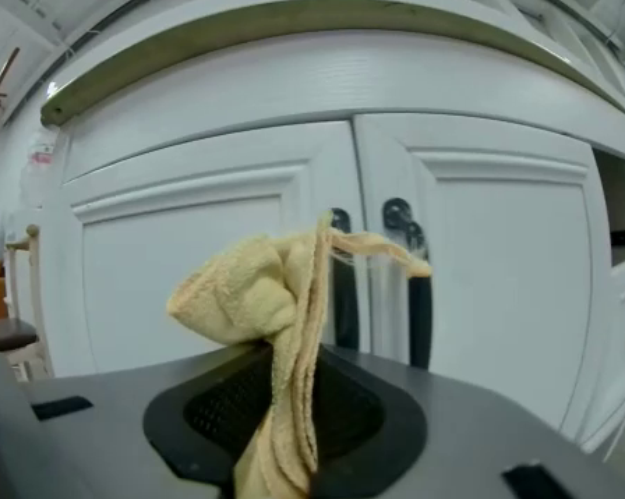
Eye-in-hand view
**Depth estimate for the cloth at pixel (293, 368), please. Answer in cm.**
9.8 centimetres

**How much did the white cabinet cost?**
The photo can't show what the cabinet cost.

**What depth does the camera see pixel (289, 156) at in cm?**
12.9 centimetres

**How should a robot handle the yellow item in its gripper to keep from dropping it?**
Keep a firm grip on the bunched fabric and move steadily so that it doesn't slip or snag on the door handles.

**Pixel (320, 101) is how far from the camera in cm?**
12.9 centimetres

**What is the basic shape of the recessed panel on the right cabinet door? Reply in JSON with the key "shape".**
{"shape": "rectangle"}

